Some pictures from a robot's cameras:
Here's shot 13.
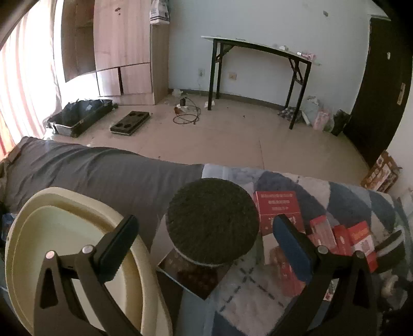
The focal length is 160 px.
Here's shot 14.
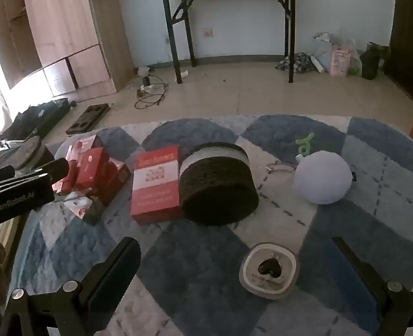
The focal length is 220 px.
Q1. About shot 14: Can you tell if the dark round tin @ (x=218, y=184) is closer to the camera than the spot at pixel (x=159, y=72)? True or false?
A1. True.

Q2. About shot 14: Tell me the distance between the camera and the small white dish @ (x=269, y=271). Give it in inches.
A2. 6.6

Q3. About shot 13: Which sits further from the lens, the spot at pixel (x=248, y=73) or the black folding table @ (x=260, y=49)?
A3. spot at pixel (x=248, y=73)

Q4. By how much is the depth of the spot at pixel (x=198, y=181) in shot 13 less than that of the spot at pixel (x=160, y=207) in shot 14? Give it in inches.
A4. 4.3

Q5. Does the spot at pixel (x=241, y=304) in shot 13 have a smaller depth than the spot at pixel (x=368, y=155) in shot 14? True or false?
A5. True.

